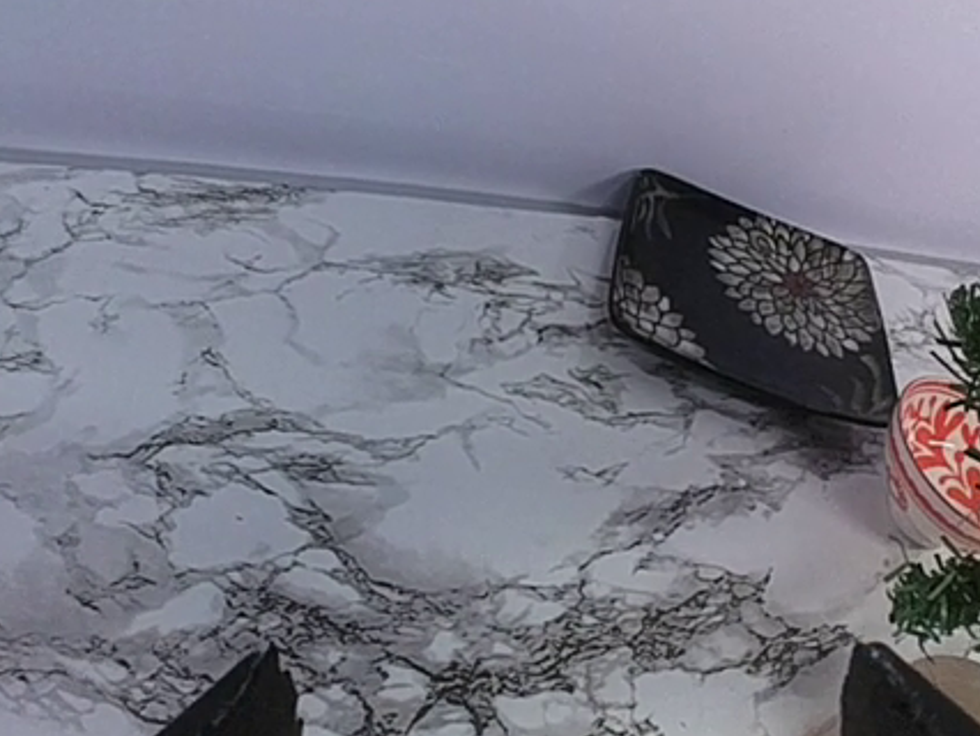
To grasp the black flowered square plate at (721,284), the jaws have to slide right.
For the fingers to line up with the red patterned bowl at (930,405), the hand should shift 21.7 cm right.
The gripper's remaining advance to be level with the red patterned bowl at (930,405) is 29.2 cm.
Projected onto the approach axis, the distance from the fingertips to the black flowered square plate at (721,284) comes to 40.4 cm.
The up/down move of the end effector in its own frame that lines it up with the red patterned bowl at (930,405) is 14.8 cm down.
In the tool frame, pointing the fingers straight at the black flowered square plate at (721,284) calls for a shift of 10.5 cm right and 12.0 cm down.
